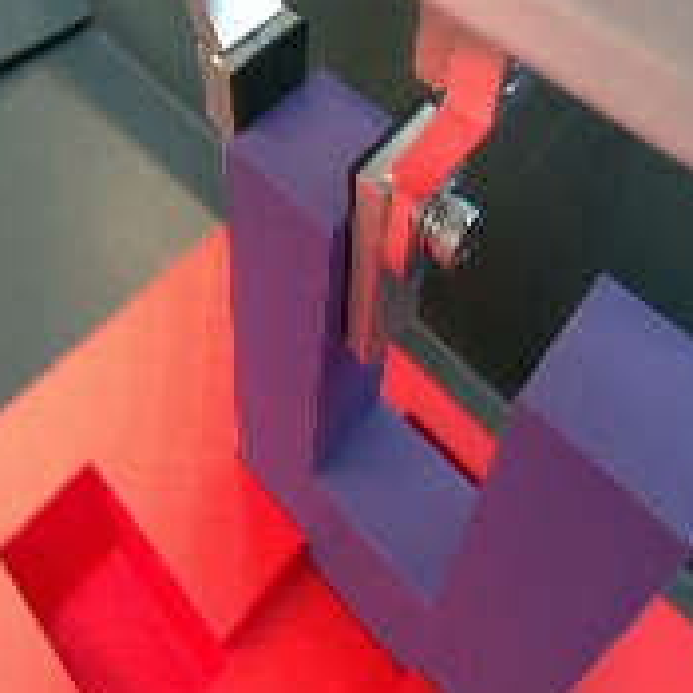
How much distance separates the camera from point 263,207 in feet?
0.44

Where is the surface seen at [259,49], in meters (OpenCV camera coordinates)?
(-0.019, -0.047, 0.132)

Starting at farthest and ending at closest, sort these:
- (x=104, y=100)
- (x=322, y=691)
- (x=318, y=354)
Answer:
(x=104, y=100), (x=322, y=691), (x=318, y=354)

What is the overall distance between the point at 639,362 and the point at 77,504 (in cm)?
16.2

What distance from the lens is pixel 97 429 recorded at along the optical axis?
0.19m

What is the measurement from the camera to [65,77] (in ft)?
1.22

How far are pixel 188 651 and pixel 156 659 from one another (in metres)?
0.01

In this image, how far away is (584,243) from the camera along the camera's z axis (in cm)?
24.9

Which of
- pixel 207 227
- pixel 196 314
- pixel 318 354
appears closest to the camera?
pixel 318 354

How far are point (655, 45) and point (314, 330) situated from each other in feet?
0.28

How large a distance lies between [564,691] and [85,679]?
0.498 feet

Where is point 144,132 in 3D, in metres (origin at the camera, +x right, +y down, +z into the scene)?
(-0.117, -0.093, 0.353)

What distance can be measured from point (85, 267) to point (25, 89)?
127mm

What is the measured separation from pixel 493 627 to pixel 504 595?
1.1cm

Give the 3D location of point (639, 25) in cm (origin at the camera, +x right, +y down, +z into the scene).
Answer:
(2.9, -2.4, 6.6)

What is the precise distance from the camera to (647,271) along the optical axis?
0.24 m

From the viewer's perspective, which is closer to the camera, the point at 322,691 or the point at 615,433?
the point at 615,433

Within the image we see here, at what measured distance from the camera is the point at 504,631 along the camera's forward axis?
0.14 metres

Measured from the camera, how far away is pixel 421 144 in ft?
0.36

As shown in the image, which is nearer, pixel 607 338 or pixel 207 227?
pixel 607 338

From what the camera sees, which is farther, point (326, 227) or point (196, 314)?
point (196, 314)

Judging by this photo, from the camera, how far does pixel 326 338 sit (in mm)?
141

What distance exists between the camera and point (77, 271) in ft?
0.97
